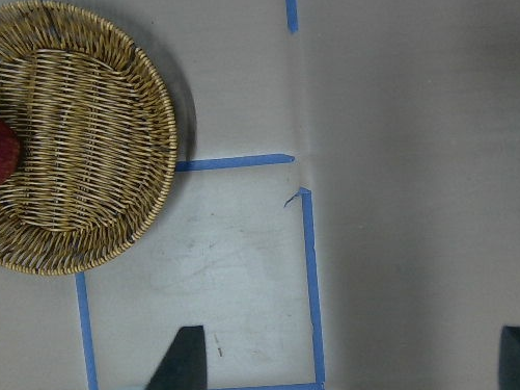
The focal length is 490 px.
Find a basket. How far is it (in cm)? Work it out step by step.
Pixel: (84, 99)
Opposite edges: (72, 5), (72, 272)
Size in pixels = 272 - 5 = 267 px
Real size ≈ 24.2 cm
Distance = focal length * real size / size in pixels = 490 * 24.2 / 267 = 44.4 cm
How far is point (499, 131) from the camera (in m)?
0.47
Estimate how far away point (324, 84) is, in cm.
46.5
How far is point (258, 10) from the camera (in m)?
0.46
